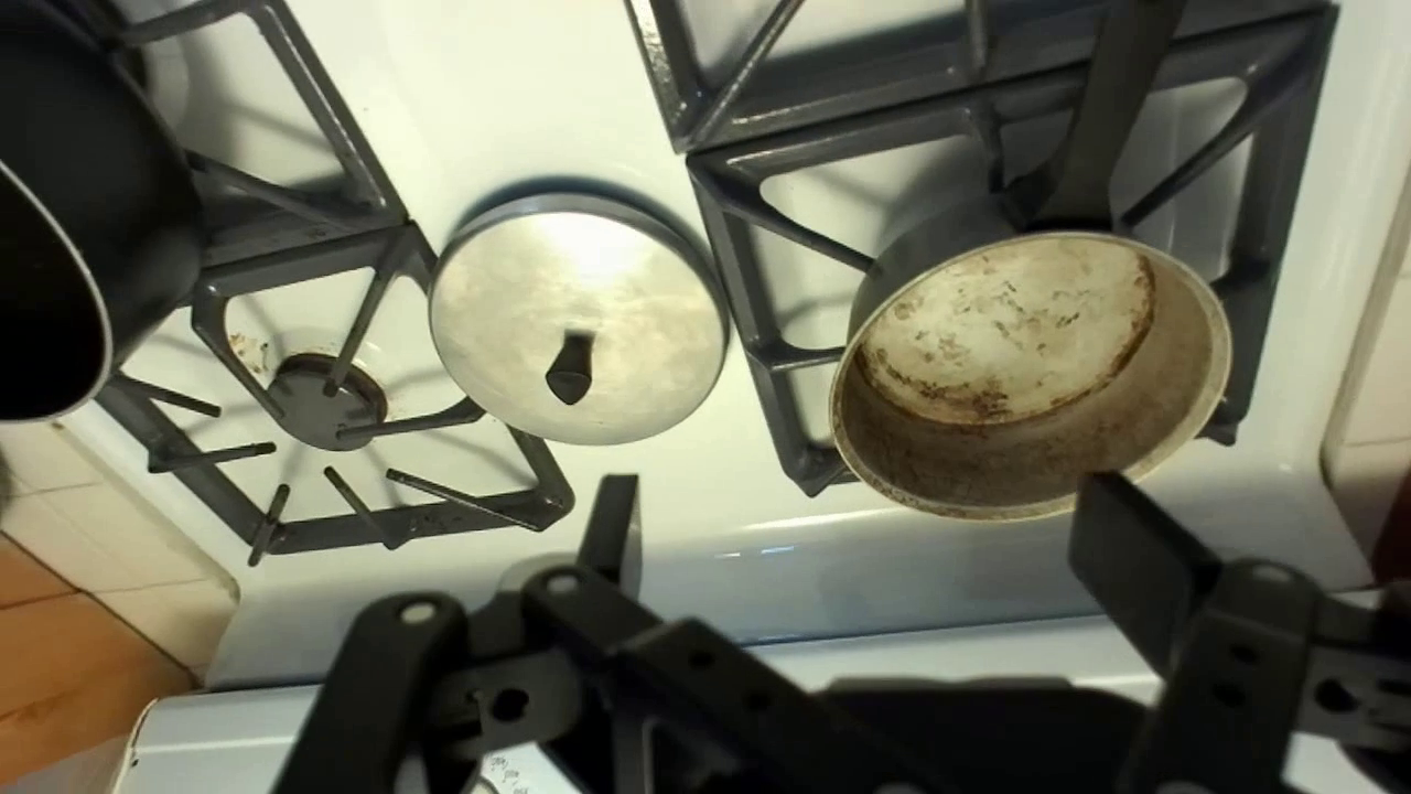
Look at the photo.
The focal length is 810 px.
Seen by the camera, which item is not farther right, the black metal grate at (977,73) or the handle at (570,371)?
the handle
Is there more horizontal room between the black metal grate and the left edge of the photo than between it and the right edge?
yes
